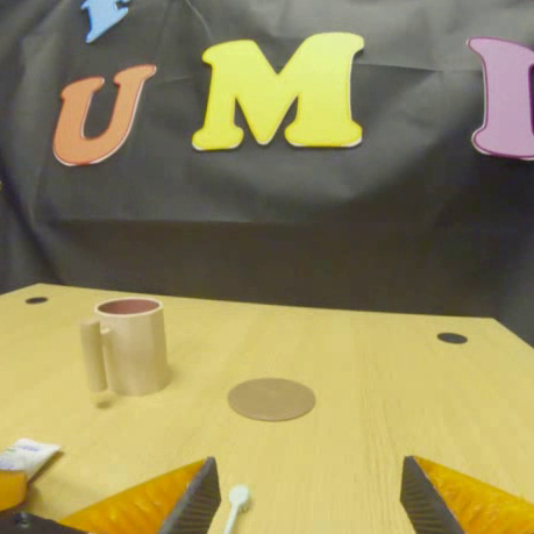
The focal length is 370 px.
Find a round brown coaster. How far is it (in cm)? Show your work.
Pixel: (270, 398)
Edges: (228, 399), (315, 399)
Size in the image = 315 - 228 = 87 px
Physical size ≈ 8.5 cm
Depth = focal length * physical size / size in the image = 370 * 8.5 / 87 = 36.1 cm
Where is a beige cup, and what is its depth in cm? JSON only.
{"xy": [129, 344], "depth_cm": 31.4}
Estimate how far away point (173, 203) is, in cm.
71.0
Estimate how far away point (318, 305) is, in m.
0.716
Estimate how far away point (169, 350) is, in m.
0.452
